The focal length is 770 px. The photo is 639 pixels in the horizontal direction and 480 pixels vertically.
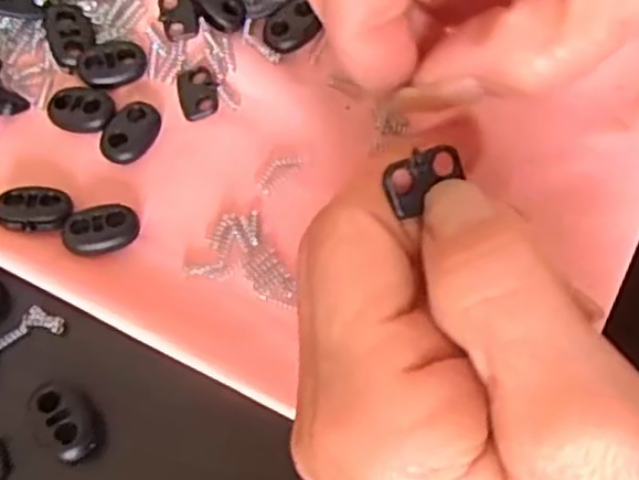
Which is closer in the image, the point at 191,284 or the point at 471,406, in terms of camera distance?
the point at 471,406

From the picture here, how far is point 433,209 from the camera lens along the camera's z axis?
154mm

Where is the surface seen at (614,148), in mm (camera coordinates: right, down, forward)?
(88, -27, 228)

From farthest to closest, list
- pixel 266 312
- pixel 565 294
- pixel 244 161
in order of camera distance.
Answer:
pixel 244 161 > pixel 266 312 > pixel 565 294

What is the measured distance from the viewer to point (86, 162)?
0.242 meters

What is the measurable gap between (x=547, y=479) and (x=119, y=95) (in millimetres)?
182

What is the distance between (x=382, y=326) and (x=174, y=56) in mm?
150

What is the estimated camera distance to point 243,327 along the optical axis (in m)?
0.213

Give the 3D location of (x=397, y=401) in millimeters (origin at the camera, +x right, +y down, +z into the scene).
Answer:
(13, 27, 130)

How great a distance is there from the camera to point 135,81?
0.822 ft

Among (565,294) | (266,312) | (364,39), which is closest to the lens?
(565,294)

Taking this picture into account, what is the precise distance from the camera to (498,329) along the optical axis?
128 mm

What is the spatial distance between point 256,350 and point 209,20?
10.9 centimetres

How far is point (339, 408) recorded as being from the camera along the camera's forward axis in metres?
0.135

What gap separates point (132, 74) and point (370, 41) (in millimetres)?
108

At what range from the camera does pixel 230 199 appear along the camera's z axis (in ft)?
0.768

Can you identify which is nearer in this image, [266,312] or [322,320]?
[322,320]

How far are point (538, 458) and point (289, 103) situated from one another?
15.0cm

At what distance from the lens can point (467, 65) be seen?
0.552 feet

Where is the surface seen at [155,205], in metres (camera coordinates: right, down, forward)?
(-0.050, -0.010, 0.234)

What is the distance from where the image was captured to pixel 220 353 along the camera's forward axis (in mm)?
208

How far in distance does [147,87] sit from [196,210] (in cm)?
4.8

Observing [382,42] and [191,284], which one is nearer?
[382,42]
